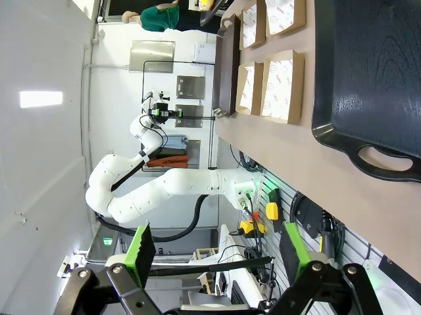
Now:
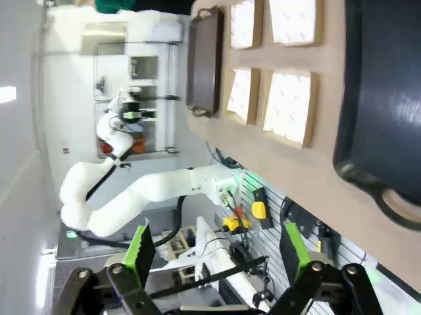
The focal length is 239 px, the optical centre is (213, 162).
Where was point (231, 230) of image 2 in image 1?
[245, 232]
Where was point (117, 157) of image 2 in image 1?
[146, 154]
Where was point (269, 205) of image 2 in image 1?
[282, 207]
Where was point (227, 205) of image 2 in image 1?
[244, 208]
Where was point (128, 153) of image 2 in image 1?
[157, 152]
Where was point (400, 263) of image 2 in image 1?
[387, 239]
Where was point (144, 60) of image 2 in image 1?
[191, 79]
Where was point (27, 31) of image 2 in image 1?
[78, 44]
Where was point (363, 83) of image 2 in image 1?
[336, 49]
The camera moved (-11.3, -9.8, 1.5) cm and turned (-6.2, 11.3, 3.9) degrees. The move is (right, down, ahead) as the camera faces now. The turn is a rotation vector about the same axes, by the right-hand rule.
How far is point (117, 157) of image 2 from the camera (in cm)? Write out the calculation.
Match in image 1: (146, 154)
Lens distortion: too large to triangulate
Depth by eye ~ 100.0 cm
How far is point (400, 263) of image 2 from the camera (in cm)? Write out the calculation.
Match in image 1: (387, 239)
Lens distortion: too large to triangulate
Depth by eye ~ 25.6 cm
